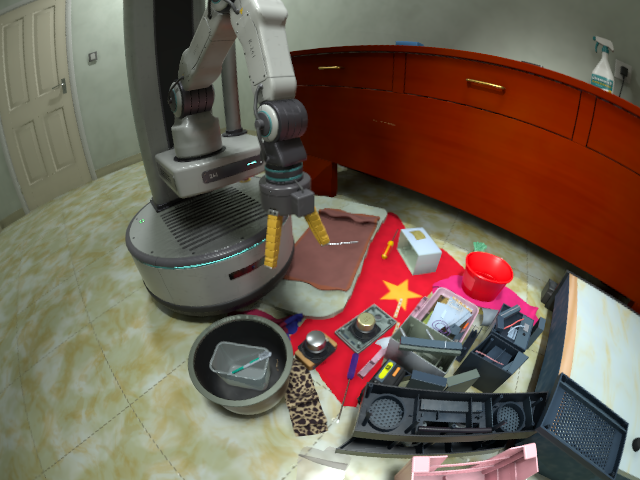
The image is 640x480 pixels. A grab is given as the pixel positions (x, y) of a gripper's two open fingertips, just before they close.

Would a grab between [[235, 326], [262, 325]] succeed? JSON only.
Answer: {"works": false, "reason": "too_narrow"}

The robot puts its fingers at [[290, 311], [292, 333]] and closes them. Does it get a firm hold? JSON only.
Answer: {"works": false, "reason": "misses"}

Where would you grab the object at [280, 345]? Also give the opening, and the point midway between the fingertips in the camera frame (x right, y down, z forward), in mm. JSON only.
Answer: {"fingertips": [[266, 352], [292, 340]], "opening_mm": 66, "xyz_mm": [-92, 240, 568]}

